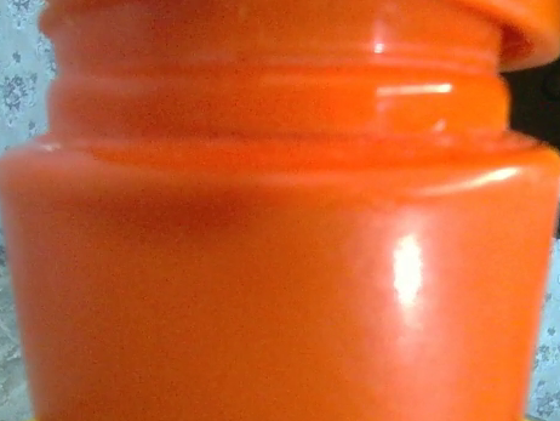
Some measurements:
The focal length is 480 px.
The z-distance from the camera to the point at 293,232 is 4 centimetres.
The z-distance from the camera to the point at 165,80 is 5 centimetres.
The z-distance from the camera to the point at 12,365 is 50 centimetres.
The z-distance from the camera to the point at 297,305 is 4 centimetres.
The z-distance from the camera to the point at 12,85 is 64 centimetres.
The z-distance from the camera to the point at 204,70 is 5 centimetres.
